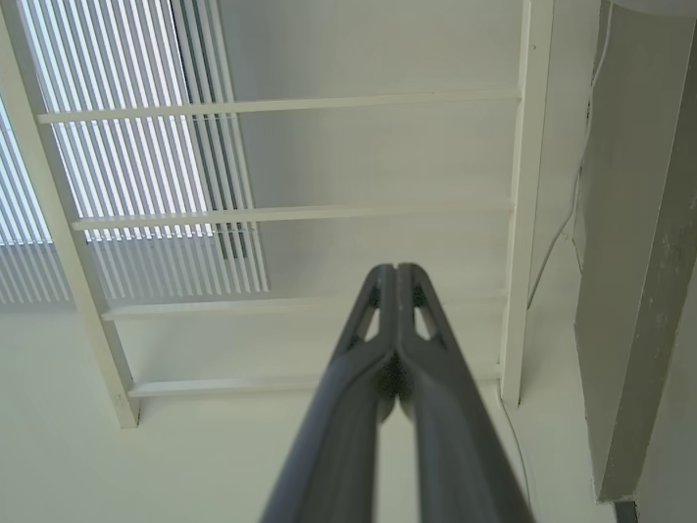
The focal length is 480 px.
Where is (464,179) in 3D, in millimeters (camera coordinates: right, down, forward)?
(270, -190, 1084)

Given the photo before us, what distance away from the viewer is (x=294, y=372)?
3.644ft

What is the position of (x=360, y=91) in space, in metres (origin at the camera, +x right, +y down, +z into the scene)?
(0.027, -0.365, 1.013)

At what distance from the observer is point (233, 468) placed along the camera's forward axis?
108.8 centimetres

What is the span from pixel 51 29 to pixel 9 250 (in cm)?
65.7

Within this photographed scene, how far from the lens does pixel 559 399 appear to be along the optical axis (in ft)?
3.408

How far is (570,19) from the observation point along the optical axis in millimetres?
882

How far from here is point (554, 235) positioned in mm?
1088

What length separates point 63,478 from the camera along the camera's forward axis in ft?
3.679

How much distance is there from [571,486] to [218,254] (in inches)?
35.90

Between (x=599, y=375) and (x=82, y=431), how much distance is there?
116.1 centimetres

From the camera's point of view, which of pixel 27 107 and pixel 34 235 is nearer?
pixel 27 107

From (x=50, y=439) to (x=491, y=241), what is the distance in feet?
3.727

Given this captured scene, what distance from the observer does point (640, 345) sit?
0.797 meters

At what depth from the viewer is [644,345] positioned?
79.6 cm

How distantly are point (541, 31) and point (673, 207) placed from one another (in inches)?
13.28

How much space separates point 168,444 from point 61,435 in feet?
0.869

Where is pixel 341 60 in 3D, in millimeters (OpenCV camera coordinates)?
(-13, -422, 988)

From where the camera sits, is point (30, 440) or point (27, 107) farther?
point (30, 440)

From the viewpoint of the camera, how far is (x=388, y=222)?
1126 mm

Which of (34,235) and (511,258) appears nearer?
(511,258)
